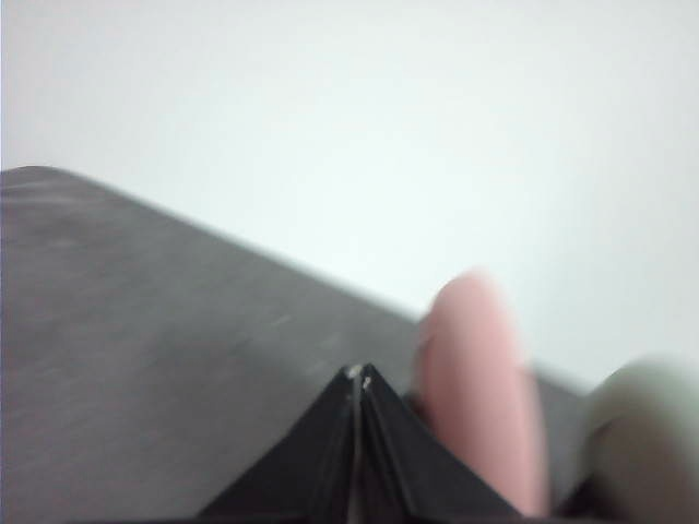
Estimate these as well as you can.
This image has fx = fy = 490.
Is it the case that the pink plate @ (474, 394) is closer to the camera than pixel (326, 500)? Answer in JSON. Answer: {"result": false}
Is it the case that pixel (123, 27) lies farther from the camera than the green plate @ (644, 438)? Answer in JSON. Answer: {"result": true}
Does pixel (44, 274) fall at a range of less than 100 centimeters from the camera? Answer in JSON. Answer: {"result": true}
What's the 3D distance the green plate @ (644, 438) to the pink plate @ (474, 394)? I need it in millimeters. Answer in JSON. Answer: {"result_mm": 162}
